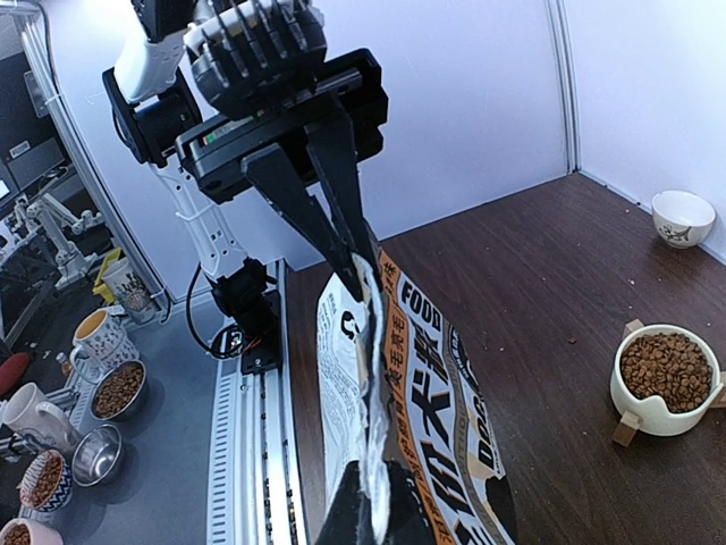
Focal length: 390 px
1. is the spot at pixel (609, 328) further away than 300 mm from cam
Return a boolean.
true
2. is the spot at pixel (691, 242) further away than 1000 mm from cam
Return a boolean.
false
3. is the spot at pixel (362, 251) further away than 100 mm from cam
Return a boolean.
true
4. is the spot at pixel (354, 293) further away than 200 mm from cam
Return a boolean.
false
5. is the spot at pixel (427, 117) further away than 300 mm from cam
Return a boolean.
true
